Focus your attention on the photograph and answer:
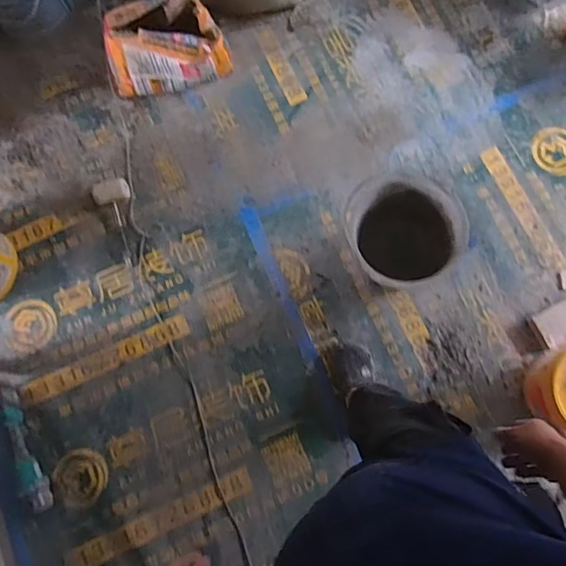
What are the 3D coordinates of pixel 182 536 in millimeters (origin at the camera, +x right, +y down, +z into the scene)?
(-276, 699, 1400)

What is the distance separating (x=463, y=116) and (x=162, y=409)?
1.344 metres

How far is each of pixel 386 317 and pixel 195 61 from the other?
98.4 cm

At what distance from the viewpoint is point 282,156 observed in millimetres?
1630

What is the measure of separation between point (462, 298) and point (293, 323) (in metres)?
0.523

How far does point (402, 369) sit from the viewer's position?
4.739 feet

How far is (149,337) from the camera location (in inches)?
60.47

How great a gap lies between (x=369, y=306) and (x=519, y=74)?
3.163 feet

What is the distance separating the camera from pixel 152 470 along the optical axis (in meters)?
1.451

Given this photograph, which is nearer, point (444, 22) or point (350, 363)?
point (350, 363)

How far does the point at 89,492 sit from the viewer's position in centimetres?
143.8

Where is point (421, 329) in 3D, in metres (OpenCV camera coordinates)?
(0.422, 0.142, 1.479)

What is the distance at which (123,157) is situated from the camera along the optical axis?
1684 mm

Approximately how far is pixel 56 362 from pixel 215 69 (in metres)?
1.061

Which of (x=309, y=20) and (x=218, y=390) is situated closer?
(x=218, y=390)

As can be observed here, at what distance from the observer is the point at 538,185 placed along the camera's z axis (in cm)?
153.8

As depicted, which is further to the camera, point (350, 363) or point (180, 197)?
point (180, 197)

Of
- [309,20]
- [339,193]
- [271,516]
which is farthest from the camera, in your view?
[309,20]

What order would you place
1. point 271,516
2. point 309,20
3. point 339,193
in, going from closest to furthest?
point 271,516 < point 339,193 < point 309,20

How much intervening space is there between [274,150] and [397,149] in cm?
41.1

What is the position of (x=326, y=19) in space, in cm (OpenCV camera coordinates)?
(15.8, -94.5, 172.9)

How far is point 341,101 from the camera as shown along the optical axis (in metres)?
1.646

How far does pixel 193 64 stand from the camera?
1.537 m
